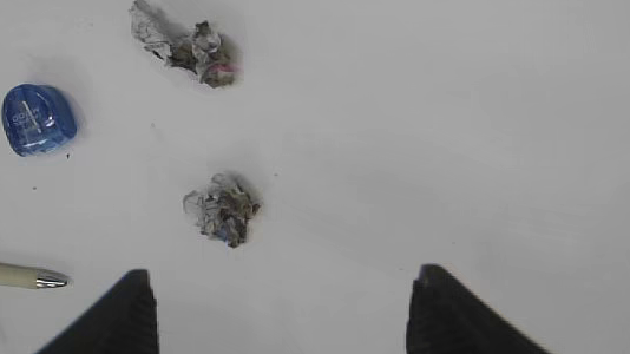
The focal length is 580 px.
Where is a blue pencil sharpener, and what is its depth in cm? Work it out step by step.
Pixel: (37, 113)
Opposite edges: (26, 84), (48, 151)
Apparent size = √((48 - 26)² + (151 - 84)²) = 71 px
Real size ≈ 4.1 cm
Distance = focal length · real size / apparent size = 580 · 4.1 / 71 = 33.5 cm
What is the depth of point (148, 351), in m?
0.112
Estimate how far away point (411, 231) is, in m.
0.329
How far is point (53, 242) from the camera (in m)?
0.362
